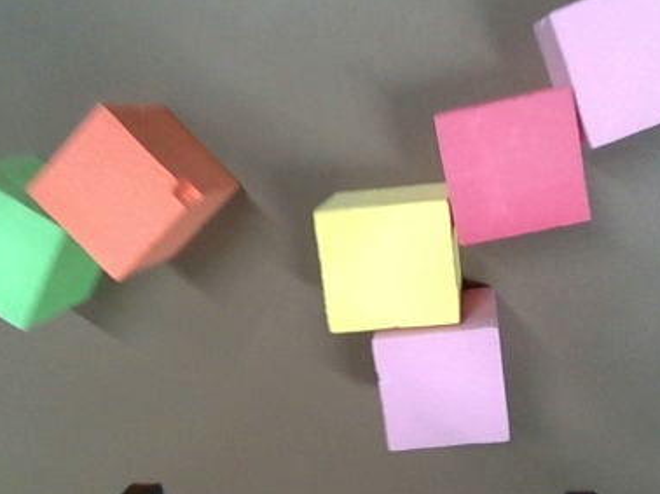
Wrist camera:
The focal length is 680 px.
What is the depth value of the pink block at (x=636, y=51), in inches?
about 11.0 in
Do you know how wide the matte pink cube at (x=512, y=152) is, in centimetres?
about 6.0 cm
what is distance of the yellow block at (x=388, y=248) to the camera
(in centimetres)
about 31.1 cm
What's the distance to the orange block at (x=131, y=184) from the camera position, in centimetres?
about 31.0 cm
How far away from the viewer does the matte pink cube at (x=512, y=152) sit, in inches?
about 11.7 in
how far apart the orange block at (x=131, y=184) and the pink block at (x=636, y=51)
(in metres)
about 0.229 m
